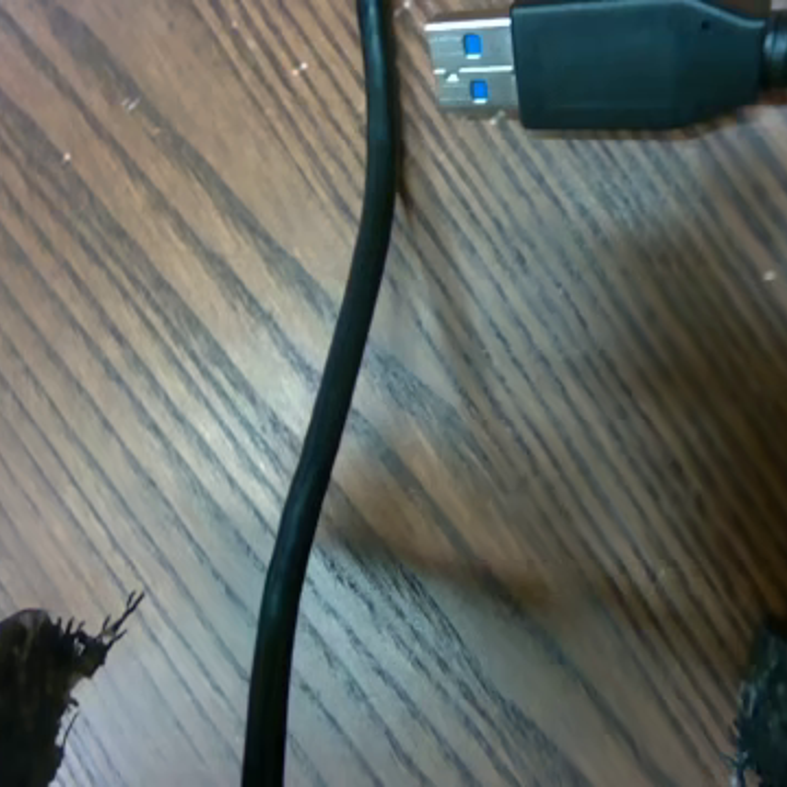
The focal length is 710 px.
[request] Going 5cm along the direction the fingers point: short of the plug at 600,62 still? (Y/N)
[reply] N
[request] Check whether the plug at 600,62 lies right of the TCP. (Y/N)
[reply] Y
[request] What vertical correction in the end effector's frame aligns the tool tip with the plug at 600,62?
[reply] up 7.2cm
